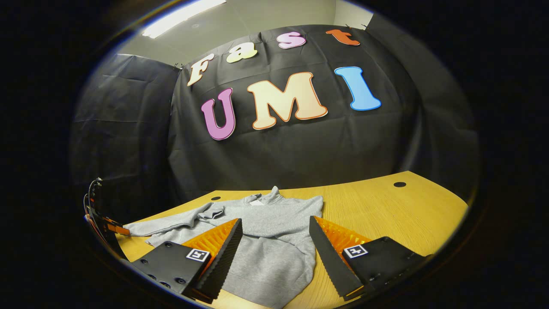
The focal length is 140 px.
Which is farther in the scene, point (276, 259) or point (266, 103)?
point (266, 103)

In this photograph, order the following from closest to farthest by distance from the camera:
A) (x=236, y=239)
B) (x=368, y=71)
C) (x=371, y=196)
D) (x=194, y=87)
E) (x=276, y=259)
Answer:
(x=236, y=239) → (x=276, y=259) → (x=371, y=196) → (x=368, y=71) → (x=194, y=87)

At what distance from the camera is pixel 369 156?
540 mm

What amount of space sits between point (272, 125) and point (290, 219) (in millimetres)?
489

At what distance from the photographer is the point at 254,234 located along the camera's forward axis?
0.969 ft

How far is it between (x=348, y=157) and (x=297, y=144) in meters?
0.256

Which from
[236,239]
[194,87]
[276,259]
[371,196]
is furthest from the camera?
[194,87]

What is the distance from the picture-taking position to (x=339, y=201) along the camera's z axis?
408 mm

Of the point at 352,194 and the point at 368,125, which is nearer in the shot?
the point at 352,194

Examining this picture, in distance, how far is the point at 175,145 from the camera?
84.6cm

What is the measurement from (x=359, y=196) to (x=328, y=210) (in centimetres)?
14.0

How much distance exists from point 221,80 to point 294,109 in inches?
21.95

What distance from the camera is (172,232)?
0.943ft

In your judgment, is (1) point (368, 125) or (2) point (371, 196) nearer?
(2) point (371, 196)

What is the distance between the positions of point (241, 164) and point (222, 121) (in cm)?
30.8

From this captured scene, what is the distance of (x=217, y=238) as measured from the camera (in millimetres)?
94

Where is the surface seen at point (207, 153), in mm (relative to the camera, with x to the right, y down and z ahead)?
(-434, -36, 815)

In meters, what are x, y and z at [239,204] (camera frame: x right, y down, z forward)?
(-0.144, 0.213, 0.520)

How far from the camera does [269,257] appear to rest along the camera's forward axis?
0.676 feet

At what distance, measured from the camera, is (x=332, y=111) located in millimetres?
570

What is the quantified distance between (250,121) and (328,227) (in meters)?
0.680

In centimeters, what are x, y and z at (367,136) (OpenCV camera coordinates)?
(43.3, -11.7, 53.1)

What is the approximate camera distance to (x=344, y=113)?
0.553m
